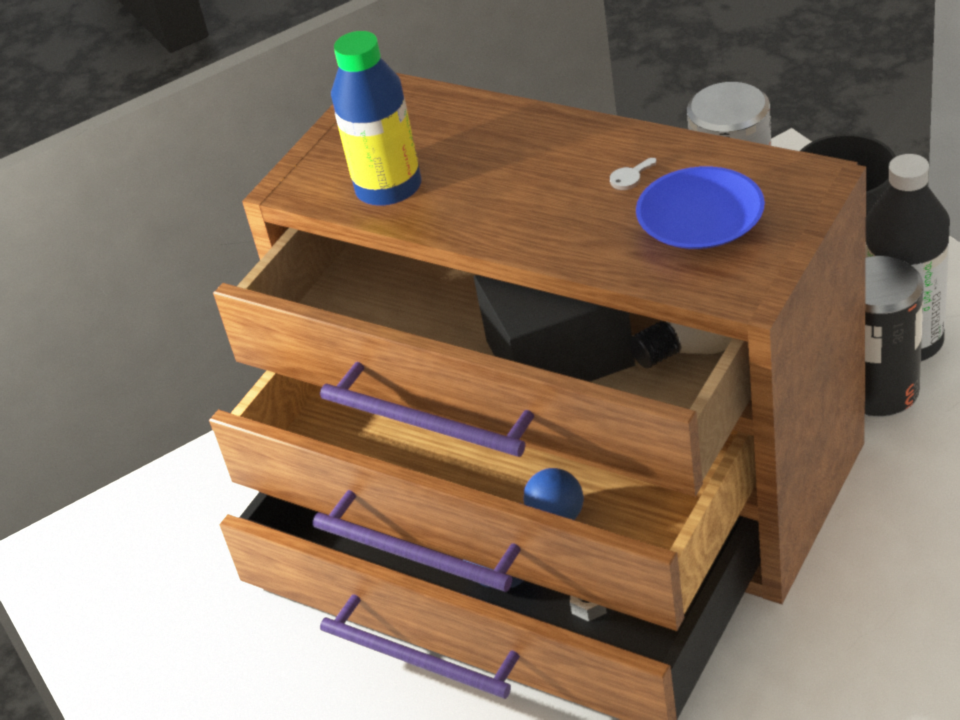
Depth estimate for the point at column 759, row 421, please. Give it in feet.
3.8 feet
Estimate how far from the lens the bowl @ column 700, row 207 is. Give it in feet.
3.9 feet
Estimate the camera's range to the point at column 729, row 300. Give it in feet.
3.7 feet
What's the range from the camera to the bottle @ column 373, row 122? Give it in feet.
3.9 feet
For the log: distance between the bowl @ column 700, row 207 and the key @ column 630, row 175? Give it in feet.
0.2 feet
What distance is there between the bottle @ column 373, row 122 and the point at column 729, row 300? Give it in feet.
0.9 feet
Depth to the can @ column 892, row 335, please. Give it in feet.
4.4 feet
